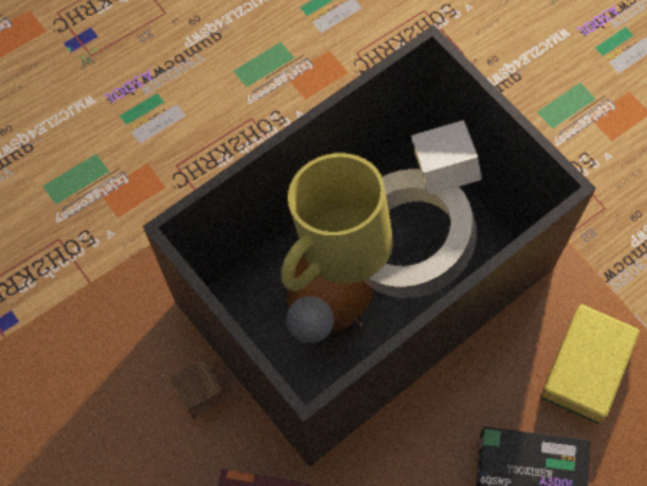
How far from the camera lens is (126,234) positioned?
1.691 m

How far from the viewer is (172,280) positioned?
2.810 feet

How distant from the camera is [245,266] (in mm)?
960

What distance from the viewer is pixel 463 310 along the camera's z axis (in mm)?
816

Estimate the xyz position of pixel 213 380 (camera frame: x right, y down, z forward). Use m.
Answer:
(-0.095, 0.119, 0.884)

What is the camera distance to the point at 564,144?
5.741 ft

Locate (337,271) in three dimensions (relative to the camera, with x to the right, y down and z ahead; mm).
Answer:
(12, 24, 826)

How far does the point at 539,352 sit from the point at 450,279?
0.473ft

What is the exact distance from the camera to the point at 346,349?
0.926 m

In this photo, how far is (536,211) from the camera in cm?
89.7

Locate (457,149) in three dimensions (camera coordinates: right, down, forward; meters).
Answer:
(0.112, -0.078, 0.846)

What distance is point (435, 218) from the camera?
0.978 m

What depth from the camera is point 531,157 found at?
84.6cm
